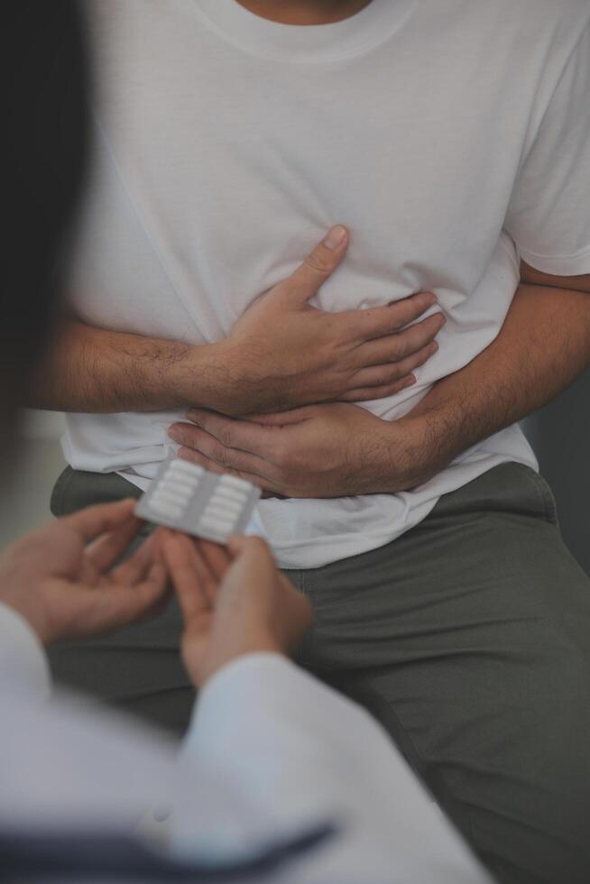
Q: The point at x=414, y=667 or the blister pack of pills seen at x=198, y=501, farther from camera? Use a full sentence.
A: Of the point at x=414, y=667 and the blister pack of pills seen at x=198, y=501, the one farther from the camera is the point at x=414, y=667.
Q: Checking: how far is the point at x=133, y=686 from my camera right now, in m? Use a full sentence.
A: Looking through the camera, the point at x=133, y=686 is about 1.22 metres away.
Q: Estimate how far from the lens the point at x=457, y=48 is. [m] Use a full sentence.
A: The camera is separated from the point at x=457, y=48 by 1.25 metres.
